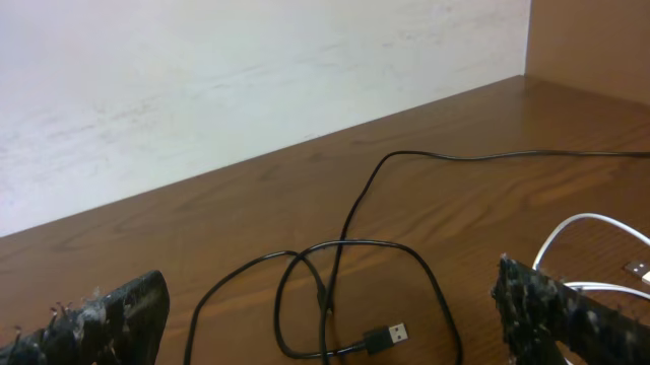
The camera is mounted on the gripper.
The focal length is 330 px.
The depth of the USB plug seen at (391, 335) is 255 mm.
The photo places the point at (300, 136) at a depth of 612 mm.
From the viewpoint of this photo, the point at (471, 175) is 421 mm away.
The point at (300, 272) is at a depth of 343 mm.
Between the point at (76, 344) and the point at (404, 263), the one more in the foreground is the point at (76, 344).
